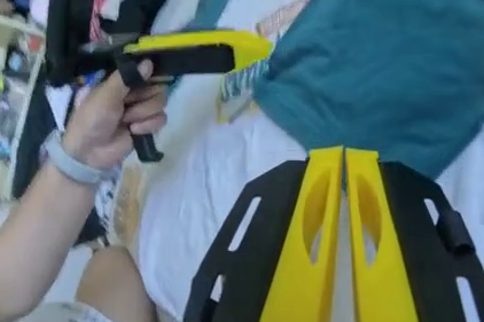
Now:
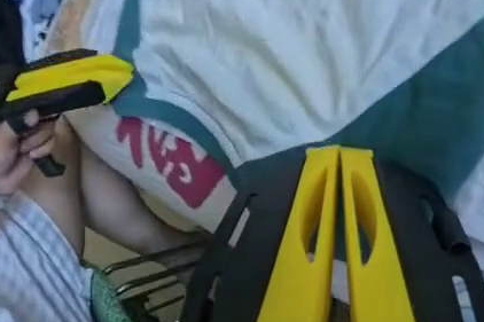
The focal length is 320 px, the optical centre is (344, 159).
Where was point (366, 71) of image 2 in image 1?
hidden
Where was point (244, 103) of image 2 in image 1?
hidden
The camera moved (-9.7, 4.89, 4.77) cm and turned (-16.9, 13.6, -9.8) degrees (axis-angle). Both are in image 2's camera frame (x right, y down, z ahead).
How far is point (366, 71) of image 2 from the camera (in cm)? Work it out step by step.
Match in image 1: hidden, so can't triangulate
Depth by eye ≈ 16.4 cm
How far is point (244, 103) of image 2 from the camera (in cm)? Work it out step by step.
Match in image 1: hidden, so can't triangulate
Depth by eye ≈ 20.1 cm
